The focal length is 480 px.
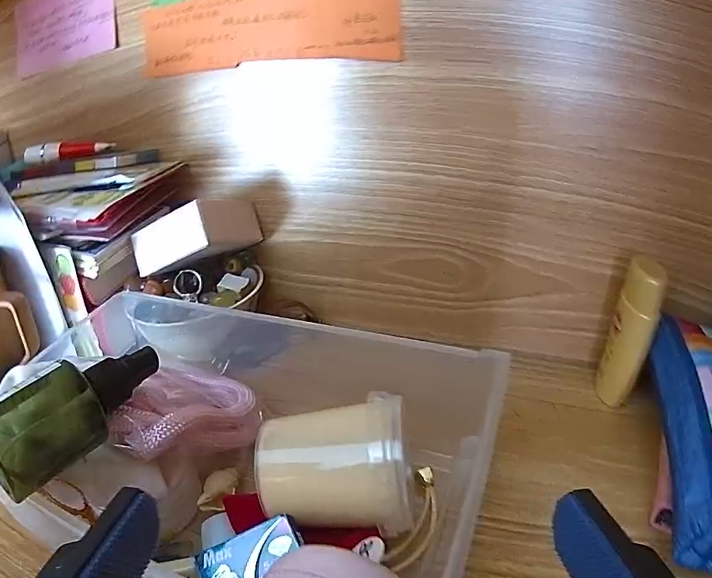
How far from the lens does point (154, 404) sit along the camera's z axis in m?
0.21

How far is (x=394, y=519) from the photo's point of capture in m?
0.19

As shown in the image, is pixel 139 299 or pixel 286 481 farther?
pixel 139 299

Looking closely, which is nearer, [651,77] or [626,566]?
[626,566]

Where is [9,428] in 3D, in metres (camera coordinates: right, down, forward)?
(-0.128, 0.046, 0.137)

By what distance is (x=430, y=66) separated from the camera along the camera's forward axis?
288mm

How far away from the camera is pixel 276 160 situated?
352 millimetres

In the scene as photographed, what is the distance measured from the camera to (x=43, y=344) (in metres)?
0.34

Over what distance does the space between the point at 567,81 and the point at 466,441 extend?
0.23 metres

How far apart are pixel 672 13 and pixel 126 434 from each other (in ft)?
1.27

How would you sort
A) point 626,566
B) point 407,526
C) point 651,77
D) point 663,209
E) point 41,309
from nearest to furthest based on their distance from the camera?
point 626,566 < point 407,526 < point 651,77 < point 663,209 < point 41,309

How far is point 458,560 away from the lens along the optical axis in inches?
5.10

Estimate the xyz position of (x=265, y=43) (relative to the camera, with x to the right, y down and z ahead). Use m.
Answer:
(-0.063, -0.179, 0.310)

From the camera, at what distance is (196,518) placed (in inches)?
8.87

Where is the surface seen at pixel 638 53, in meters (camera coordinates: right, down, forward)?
(0.174, -0.156, 0.237)

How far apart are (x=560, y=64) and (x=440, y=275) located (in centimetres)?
17.5

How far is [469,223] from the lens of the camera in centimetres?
32.8

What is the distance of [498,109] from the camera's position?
288 mm

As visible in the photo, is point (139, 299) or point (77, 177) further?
point (77, 177)

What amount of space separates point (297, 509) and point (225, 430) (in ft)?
0.23

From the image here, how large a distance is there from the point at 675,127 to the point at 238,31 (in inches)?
11.96

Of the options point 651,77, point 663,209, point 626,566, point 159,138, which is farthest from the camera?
point 159,138

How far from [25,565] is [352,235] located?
0.32 meters
